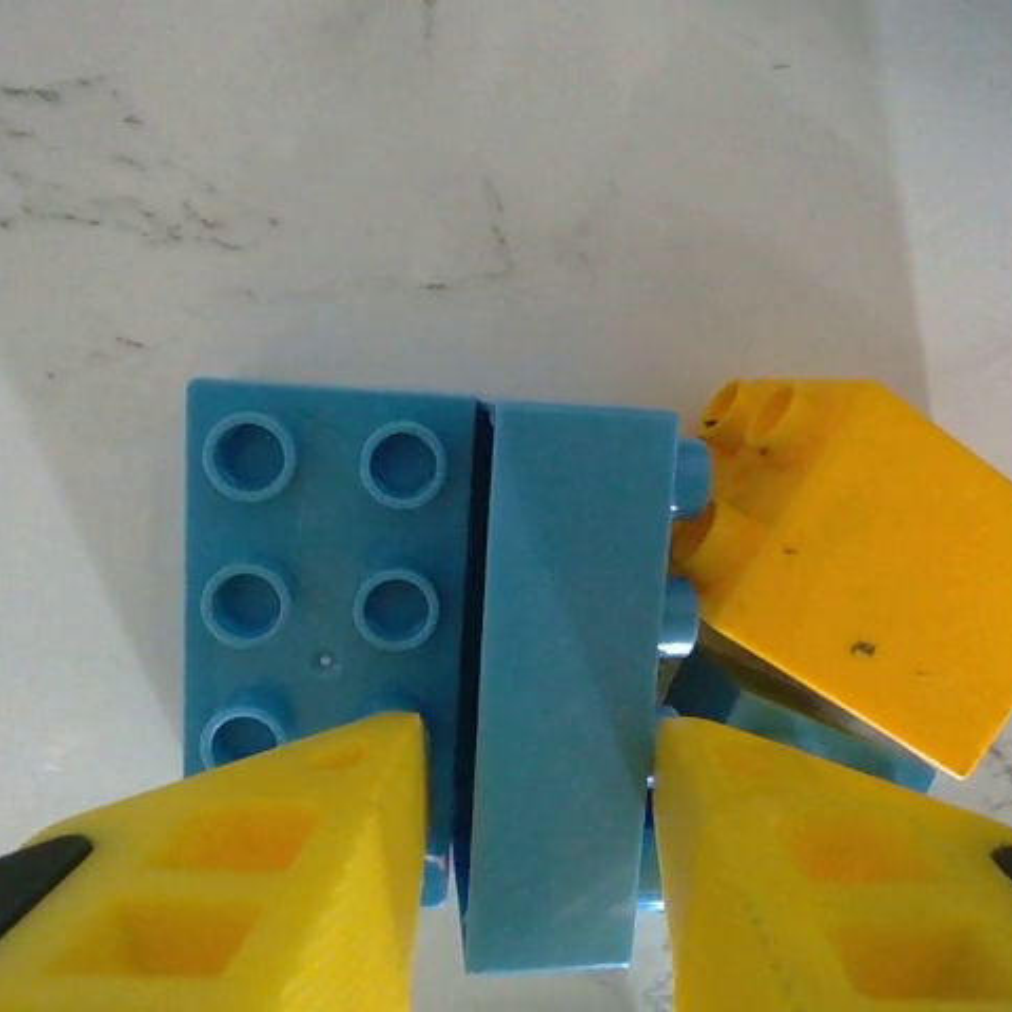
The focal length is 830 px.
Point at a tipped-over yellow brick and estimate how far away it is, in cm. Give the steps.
Pixel: (859, 553)
Edge pixels: (785, 671), (943, 434)
Size in pixels = √((943 - 785)² + (671 - 434)²) = 285 px
Real size ≈ 3.1 cm
Depth = focal length · real size / size in pixels = 830 · 3.1 / 285 = 9.0 cm
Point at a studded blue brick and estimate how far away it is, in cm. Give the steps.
Pixel: (329, 496)
Edge pixels: (187, 634), (462, 650)
Size in pixels = √((462 - 187)² + (650 - 634)²) = 275 px
Real size ≈ 3.0 cm
Depth = focal length · real size / size in pixels = 830 · 3.0 / 275 = 9.1 cm
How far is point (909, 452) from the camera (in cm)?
8.9
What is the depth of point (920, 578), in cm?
9.1
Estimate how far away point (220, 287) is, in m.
0.106
